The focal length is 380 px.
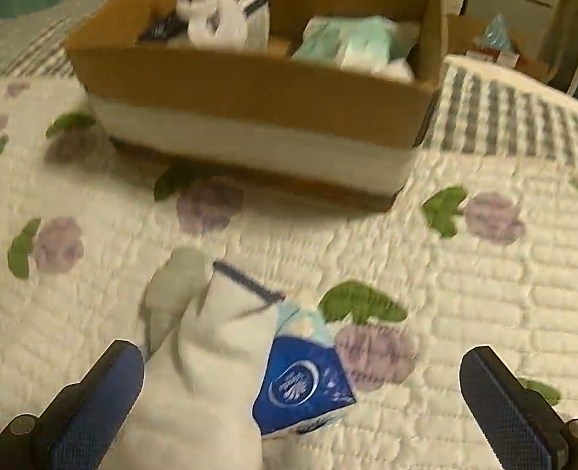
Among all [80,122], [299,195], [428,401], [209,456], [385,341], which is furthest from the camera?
[80,122]

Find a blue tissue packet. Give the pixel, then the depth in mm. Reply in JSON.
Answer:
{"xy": [301, 386], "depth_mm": 170}

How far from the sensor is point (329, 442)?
0.173m

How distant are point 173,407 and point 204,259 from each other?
0.104m

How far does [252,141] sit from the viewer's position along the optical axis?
214mm

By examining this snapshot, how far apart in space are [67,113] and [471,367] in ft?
1.176

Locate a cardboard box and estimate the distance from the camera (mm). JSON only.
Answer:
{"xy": [261, 92], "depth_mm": 180}

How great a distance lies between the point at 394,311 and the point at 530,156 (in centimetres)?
17.5

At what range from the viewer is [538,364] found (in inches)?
7.02

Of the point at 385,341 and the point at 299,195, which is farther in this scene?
the point at 299,195

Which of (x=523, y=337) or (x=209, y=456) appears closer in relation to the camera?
(x=209, y=456)

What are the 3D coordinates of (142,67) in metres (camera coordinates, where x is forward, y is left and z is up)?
(0.181, 0.080, 0.090)

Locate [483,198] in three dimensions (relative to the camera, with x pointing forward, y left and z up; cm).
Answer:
(24.3, -13.7, 2.6)

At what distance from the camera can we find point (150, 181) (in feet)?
0.874

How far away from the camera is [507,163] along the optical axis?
25.6cm

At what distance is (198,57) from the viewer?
16.8cm

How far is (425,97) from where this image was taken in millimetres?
156

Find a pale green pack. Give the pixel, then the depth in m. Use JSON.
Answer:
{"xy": [354, 40], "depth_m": 0.228}

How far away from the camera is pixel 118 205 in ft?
0.831

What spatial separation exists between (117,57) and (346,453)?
0.793 ft
